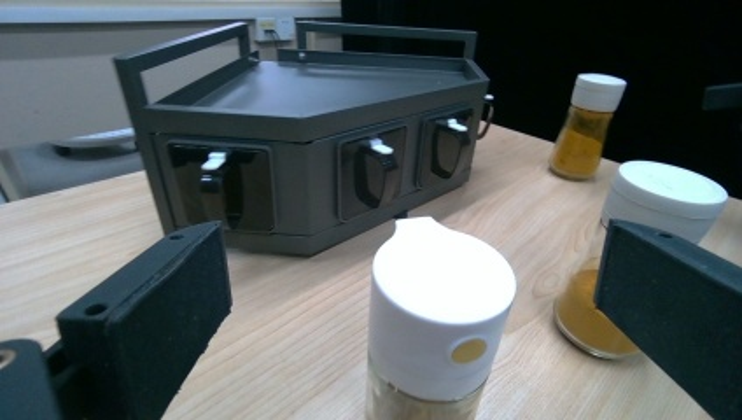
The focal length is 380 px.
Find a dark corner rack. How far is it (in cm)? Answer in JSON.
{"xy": [307, 132], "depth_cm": 33.1}
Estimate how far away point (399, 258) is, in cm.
18.7
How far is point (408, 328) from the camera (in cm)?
16.3
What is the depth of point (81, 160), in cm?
194.4
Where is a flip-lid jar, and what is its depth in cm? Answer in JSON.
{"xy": [441, 307], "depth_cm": 16.1}
